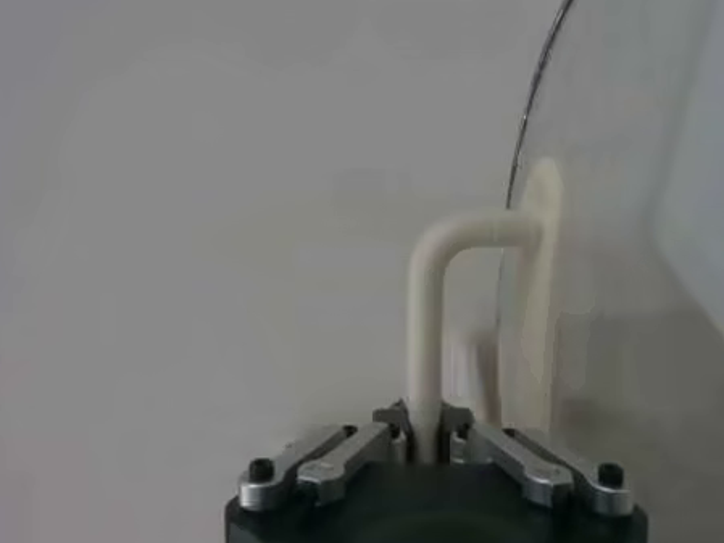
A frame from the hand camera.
Prompt: How far is pixel (350, 160) from me, looking through this camera? [cm] Roughly is fine.
Response: 59 centimetres

Prompt: What depth would a depth sensor at the camera report for pixel (271, 45)? [cm] Roughly is fine.
Response: 54 centimetres

Prompt: Estimate the camera's range to pixel (470, 339). [cm] Roughly is fine.
Response: 71 centimetres

Prompt: how much deeper in the frame is pixel (139, 411) than pixel (226, 113)
[cm] Roughly is fine.
Response: 29 centimetres

Prompt: How far back from the lens is pixel (336, 234)? [cm] Roughly is fine.
Response: 65 centimetres

Prompt: I'd like the distance from the camera to pixel (13, 476). [cm] Roughly is fine.
Response: 78 centimetres

Prompt: How much is the distance from pixel (13, 476) to pixel (271, 45)? [cm] Roughly is fine.
Response: 70 centimetres

